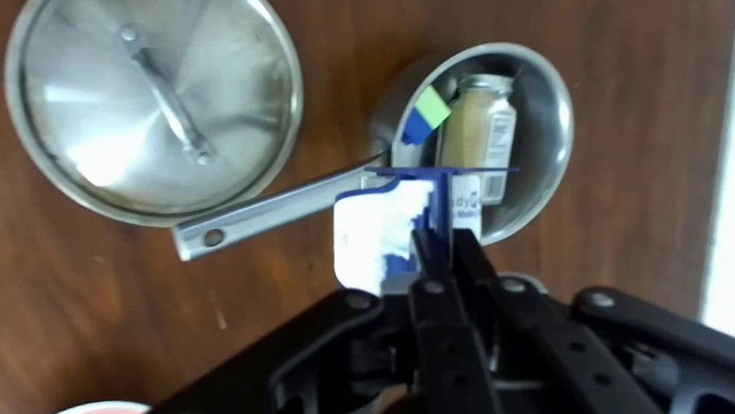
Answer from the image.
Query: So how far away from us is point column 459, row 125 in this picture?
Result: 36.9 centimeters.
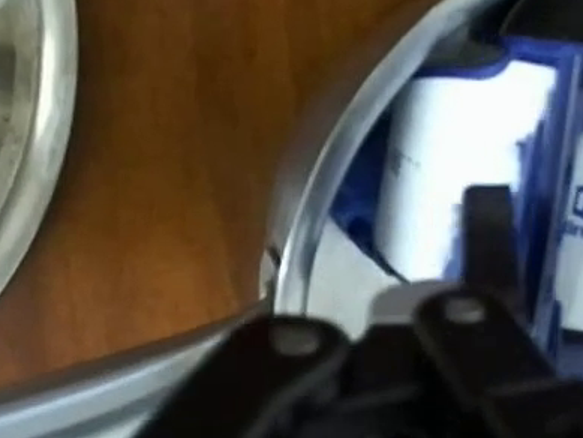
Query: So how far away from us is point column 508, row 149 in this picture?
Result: 18.9 centimeters.
